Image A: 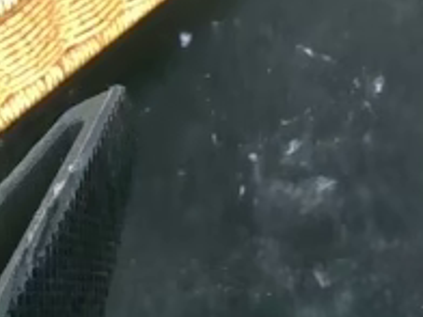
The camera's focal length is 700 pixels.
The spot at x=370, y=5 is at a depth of 32.5cm.
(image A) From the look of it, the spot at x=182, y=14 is 33.1cm from the camera.
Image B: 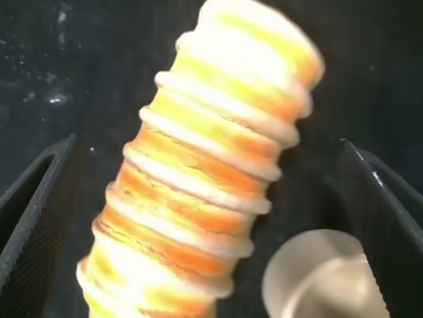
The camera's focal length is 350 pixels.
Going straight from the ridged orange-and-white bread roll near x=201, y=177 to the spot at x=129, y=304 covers 5.8cm.
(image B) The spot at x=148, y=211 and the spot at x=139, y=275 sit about 2.5cm from each other.
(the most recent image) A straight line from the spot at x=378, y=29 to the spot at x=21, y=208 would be 16.2cm long.
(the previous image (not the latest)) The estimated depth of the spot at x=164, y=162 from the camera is 30.3cm.
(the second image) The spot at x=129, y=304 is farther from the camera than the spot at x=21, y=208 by 4.3cm.
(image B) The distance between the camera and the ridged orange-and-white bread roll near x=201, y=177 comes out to 12.7cm.
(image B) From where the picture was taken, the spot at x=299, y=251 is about 15.9cm away.
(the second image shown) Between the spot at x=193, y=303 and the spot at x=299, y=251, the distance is 5.4cm.
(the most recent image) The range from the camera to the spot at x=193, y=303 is 13.4cm.
